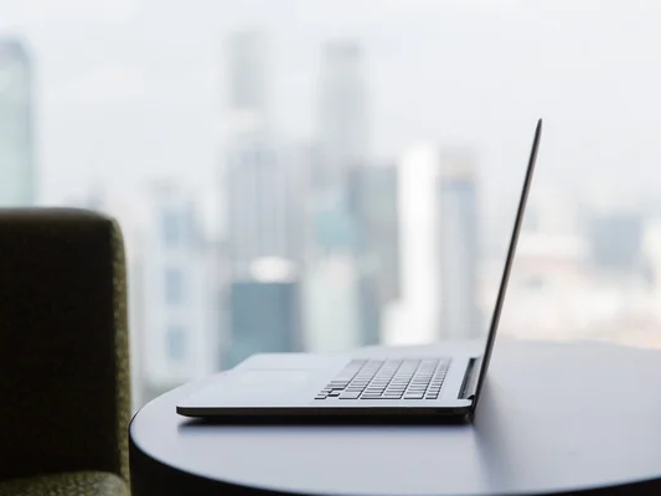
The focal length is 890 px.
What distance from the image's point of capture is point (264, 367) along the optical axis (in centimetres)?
82

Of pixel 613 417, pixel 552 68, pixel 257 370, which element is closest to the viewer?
pixel 613 417

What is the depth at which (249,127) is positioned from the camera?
174cm

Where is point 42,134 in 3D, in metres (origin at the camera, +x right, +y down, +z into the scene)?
(-0.57, -0.22, 1.75)

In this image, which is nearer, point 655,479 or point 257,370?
point 655,479

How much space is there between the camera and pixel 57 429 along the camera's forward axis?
951 millimetres

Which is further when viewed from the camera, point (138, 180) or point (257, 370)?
point (138, 180)

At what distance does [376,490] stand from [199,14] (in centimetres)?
142

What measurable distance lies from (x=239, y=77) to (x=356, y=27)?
0.80 feet

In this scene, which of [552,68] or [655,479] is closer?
[655,479]

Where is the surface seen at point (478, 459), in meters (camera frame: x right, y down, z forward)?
(0.09, 0.12, 0.52)

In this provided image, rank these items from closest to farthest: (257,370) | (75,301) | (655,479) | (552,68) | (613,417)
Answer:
(655,479) → (613,417) → (257,370) → (75,301) → (552,68)

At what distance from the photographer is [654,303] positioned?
171 cm

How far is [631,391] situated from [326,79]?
3.68ft

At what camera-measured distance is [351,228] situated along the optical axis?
1750 mm

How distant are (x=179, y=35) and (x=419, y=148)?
51cm

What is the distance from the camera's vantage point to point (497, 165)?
1.67 m

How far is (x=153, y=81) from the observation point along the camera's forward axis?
1.73m

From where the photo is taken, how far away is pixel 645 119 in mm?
1655

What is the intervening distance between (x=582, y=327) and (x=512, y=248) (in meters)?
1.13

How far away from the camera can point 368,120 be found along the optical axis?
1.71 metres

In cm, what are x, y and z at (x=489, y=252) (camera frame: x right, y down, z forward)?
(30, 1, 169)

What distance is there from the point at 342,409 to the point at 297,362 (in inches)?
9.4
